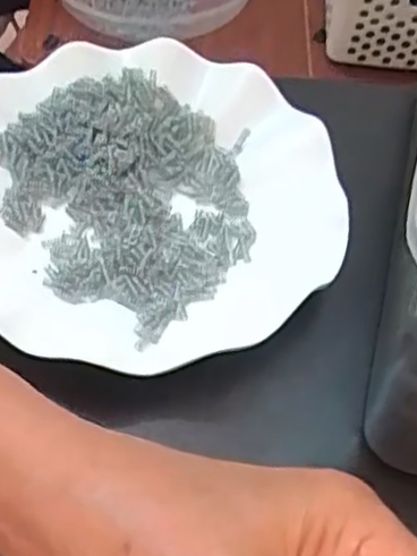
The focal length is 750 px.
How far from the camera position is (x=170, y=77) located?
1.244 feet

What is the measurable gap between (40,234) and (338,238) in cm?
13.3

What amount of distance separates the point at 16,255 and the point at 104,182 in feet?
0.18

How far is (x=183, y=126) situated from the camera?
0.37m

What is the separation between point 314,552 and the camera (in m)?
0.19

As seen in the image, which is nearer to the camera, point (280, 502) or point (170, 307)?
point (280, 502)

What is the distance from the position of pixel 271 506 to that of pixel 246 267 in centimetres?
15.0

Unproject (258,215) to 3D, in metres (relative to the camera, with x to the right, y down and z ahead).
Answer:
(0.022, -0.029, 0.352)

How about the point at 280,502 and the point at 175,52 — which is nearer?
the point at 280,502

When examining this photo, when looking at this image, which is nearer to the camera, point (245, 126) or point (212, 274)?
point (212, 274)

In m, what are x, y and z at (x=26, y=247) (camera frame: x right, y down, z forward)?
(-0.083, -0.014, 0.330)

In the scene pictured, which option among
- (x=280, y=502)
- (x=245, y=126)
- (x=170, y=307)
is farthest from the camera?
(x=245, y=126)

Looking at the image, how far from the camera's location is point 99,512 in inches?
7.54

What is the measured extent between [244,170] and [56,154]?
0.300 ft

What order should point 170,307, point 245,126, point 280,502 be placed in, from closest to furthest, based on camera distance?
point 280,502 → point 170,307 → point 245,126

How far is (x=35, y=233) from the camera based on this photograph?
0.34m

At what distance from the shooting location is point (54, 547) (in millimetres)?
196

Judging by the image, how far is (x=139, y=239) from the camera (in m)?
0.33

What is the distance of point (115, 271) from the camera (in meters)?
0.32

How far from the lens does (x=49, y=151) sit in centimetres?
35.1

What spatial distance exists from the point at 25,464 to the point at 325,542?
83 mm

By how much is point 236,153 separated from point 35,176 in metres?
0.10

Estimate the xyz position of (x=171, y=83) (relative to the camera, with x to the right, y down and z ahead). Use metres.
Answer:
(-0.020, -0.099, 0.380)
